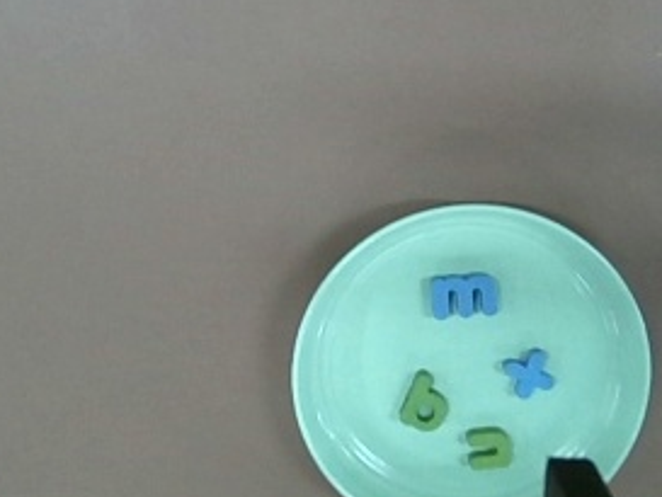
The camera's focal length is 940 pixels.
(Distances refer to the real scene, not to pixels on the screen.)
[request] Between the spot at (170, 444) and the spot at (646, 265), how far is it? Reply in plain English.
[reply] It's about 29.9 cm.
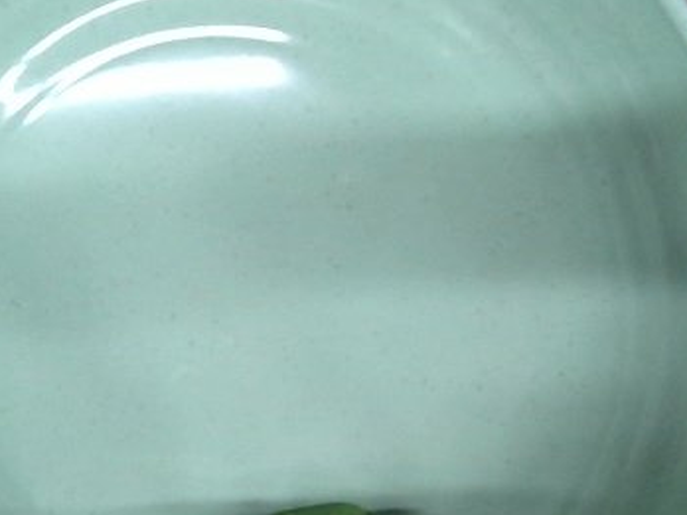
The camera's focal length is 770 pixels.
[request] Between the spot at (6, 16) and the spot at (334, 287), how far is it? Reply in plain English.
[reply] It's about 7.9 cm.
